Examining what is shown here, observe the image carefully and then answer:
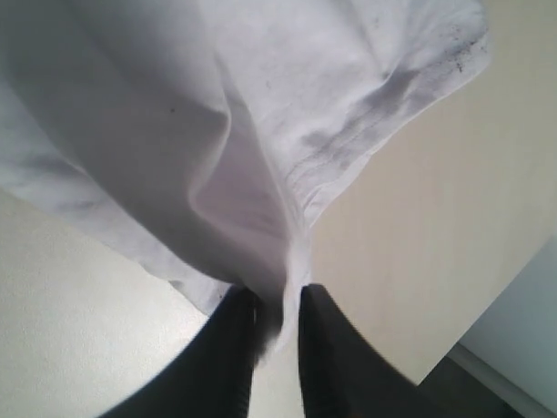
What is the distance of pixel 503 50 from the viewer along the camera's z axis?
30.6 centimetres

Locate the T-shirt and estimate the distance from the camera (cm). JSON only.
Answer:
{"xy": [259, 128], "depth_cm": 19.6}

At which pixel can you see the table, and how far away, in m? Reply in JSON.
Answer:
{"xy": [440, 220], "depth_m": 0.376}

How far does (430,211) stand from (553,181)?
28.0 centimetres

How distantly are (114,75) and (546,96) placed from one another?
387 mm

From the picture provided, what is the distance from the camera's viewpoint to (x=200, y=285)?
20.6 cm

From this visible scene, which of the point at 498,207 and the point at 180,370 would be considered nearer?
the point at 180,370

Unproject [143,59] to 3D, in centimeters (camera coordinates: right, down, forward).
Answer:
(-4.5, -5.0, 14.9)

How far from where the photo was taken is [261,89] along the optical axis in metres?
0.188

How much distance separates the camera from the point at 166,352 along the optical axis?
228mm

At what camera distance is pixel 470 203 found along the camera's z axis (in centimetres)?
40.0

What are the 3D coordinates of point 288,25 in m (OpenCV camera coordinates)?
(0.004, -0.074, 0.180)

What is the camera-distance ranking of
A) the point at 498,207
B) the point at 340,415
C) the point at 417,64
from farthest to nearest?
1. the point at 498,207
2. the point at 417,64
3. the point at 340,415

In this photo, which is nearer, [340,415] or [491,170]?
[340,415]

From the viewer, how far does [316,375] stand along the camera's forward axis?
9.1cm

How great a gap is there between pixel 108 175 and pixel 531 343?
980 mm

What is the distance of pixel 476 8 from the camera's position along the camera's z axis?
25.5cm

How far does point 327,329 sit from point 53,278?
0.118 meters

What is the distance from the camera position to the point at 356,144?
23.8 cm
